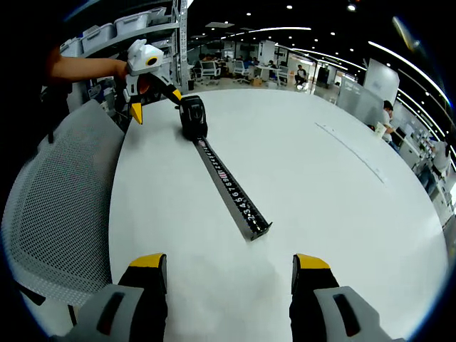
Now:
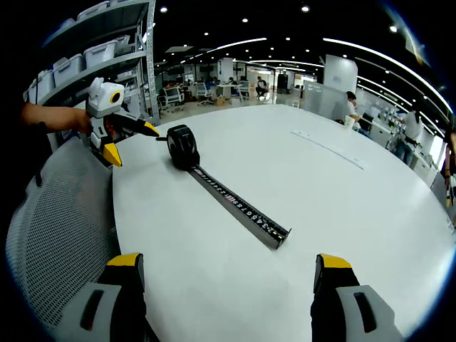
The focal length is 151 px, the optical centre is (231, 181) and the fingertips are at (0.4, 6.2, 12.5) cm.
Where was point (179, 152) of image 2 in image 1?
[188, 122]
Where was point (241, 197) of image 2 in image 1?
[233, 176]
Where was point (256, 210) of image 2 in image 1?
[244, 193]
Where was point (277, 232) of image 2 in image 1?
[256, 222]
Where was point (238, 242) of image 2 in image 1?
[215, 222]
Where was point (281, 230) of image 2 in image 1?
[261, 221]
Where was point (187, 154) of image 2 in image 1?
[195, 124]
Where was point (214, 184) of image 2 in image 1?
[213, 157]
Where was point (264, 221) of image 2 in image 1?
[248, 207]
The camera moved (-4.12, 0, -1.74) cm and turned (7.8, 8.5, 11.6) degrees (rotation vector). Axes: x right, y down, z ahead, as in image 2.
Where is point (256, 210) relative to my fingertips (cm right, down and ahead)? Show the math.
Match in image 1: (244, 193)
Lens distortion: small
Corrected for the turn = (244, 193) rotated by (-7.8, -8.5, -11.6) degrees = (226, 213)
Parallax in x = 226 - 256 = -30 px
Pixels from centre = 226 - 231 = -5 px
Depth = (focal length * move right - pixels from centre * move ahead) / parallax = (151 * (-4.12) - (-5) * (-1.74)) / (-30) = (-622.12 - 8.7) / (-30) = -630.82 / (-30) = 21.0 cm
Right of the camera ~ 3.7 cm
Down from the camera ~ 4.2 cm
From the fingertips = (right, down, depth) - fingertips = (3.7, 4.2, 21.0) - (0.4, 6.2, 12.5) = (3.3, -2.0, 8.5) cm
Is that point where the fingertips would close? no
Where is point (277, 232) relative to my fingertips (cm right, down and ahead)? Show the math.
Match in image 1: (256, 222)
Lens distortion: small
Corrected for the turn = (256, 222) rotated by (-7.8, -8.5, -11.6) degrees = (244, 240)
Parallax in x = 244 - 277 = -33 px
Pixels from centre = 244 - 231 = 13 px
Depth = (focal length * move right - pixels from centre * move ahead) / parallax = (151 * (-4.12) - 13 * (-1.74)) / (-33) = (-622.12 - (-22.62)) / (-33) = -599.5 / (-33) = 18.2 cm
Right of the camera ~ 6.0 cm
Down from the camera ~ 6.6 cm
From the fingertips = (right, down, depth) - fingertips = (6.0, 6.6, 18.2) - (0.4, 6.2, 12.5) = (5.6, 0.4, 5.7) cm
Is that point where the fingertips would close? no
